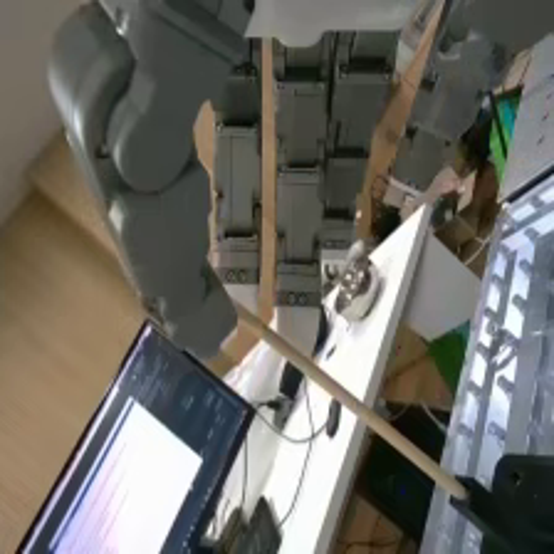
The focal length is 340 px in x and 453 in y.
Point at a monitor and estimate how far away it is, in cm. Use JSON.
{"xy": [149, 471], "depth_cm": 77.0}
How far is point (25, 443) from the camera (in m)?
2.176
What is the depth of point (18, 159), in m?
2.295
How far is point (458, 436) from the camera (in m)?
0.233
